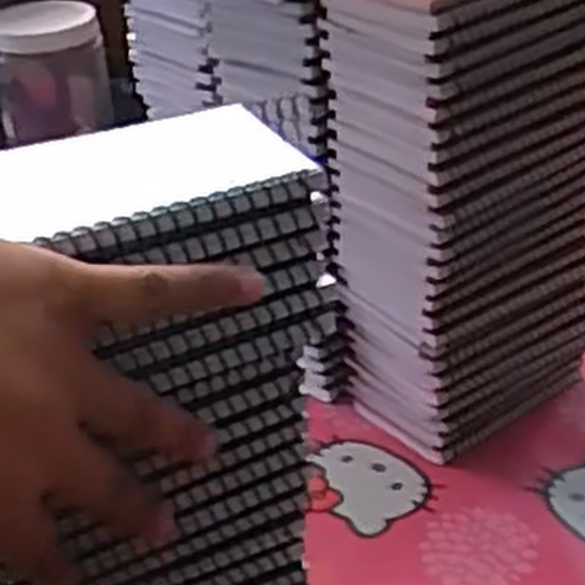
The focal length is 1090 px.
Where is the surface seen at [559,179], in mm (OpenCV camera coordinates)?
(151, -64, 625)

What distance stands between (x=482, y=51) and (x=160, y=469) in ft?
0.912

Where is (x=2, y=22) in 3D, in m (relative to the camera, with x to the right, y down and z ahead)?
(-0.252, -0.233, 0.949)

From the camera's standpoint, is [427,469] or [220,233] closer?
[220,233]

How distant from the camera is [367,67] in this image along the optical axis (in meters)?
0.567

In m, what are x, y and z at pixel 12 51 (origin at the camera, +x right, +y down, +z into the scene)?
(-0.244, -0.209, 0.953)

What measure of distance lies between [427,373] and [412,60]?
0.624 feet

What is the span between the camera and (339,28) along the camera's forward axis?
57.3 cm

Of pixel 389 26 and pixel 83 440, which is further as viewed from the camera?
pixel 389 26

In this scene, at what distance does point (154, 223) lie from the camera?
34.3cm

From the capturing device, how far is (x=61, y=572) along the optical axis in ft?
1.255

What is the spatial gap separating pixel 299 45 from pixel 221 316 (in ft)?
0.902

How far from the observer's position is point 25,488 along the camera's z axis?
0.306 meters

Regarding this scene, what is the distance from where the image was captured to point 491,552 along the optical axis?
59.4 cm

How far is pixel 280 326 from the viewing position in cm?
38.3

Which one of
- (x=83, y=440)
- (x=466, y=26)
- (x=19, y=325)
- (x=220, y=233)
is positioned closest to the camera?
(x=19, y=325)

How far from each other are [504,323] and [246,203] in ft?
1.059

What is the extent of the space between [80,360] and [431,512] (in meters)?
0.360

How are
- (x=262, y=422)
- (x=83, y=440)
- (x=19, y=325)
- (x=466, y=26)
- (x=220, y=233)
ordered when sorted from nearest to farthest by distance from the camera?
(x=19, y=325), (x=83, y=440), (x=220, y=233), (x=262, y=422), (x=466, y=26)

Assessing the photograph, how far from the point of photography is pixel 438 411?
649mm

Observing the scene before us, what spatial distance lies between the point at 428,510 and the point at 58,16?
0.576 m

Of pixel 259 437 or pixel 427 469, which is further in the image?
pixel 427 469

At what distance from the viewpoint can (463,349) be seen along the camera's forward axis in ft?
2.057
